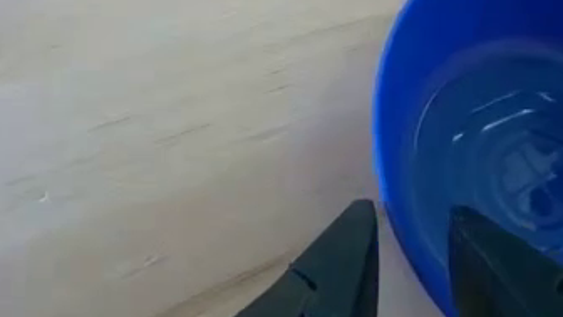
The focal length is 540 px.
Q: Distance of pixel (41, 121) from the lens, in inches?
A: 6.2 in
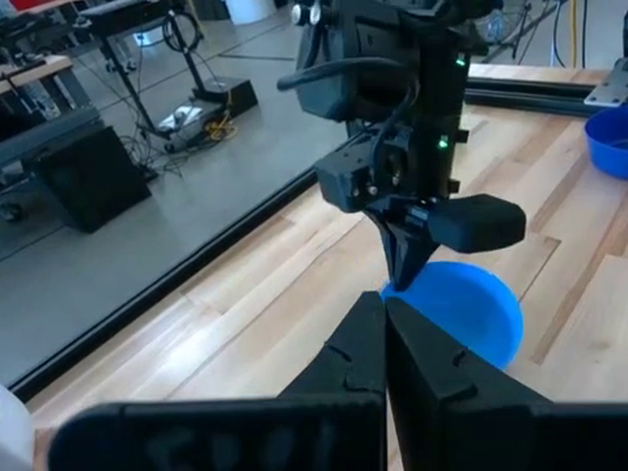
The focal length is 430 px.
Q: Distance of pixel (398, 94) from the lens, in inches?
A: 10.9 in
